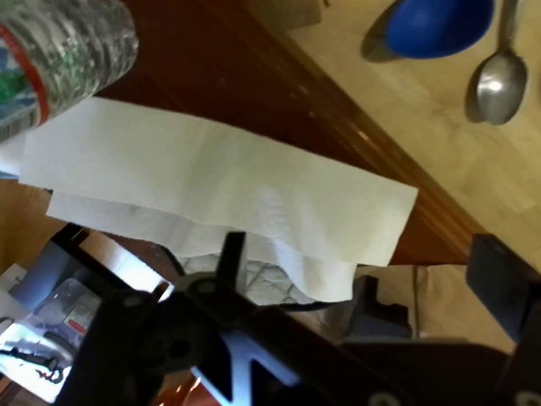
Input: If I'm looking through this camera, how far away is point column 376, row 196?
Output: approx. 27.7 centimeters
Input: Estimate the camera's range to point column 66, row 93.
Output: approx. 23.8 centimeters
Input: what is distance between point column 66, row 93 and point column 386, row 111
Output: approx. 30.5 centimeters
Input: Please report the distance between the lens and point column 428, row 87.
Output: approx. 40.3 centimeters
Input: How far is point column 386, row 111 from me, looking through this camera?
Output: approx. 42.8 centimeters
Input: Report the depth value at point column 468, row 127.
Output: approx. 41.3 centimeters
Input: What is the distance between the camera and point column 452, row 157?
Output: approx. 43.5 centimeters
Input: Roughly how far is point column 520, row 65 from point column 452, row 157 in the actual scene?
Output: approx. 10.6 centimeters
